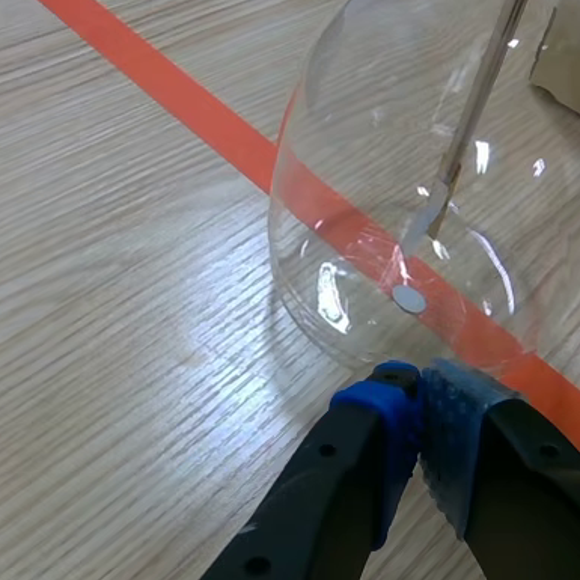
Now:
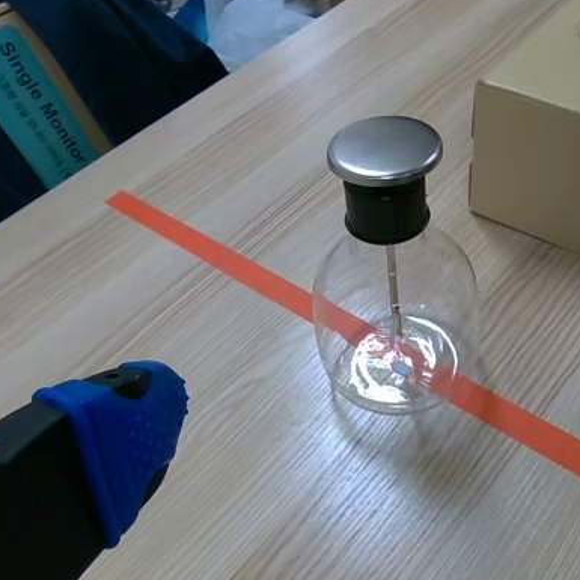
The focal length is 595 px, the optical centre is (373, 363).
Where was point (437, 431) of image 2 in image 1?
hidden
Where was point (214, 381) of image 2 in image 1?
[38, 240]
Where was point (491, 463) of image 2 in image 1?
hidden
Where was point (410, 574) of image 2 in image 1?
out of view
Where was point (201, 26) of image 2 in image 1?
out of view
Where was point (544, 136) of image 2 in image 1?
out of view
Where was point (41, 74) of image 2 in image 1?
out of view
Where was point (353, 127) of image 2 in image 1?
out of view
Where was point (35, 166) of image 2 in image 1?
out of view
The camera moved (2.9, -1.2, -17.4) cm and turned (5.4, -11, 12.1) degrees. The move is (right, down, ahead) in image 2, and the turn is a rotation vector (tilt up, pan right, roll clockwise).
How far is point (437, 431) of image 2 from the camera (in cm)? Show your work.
Same point in image 1: hidden, so can't triangulate
Depth by eye ≈ 34.1 cm
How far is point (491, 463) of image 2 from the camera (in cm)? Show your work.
Same point in image 1: hidden, so can't triangulate
Depth by eye ≈ 32.5 cm
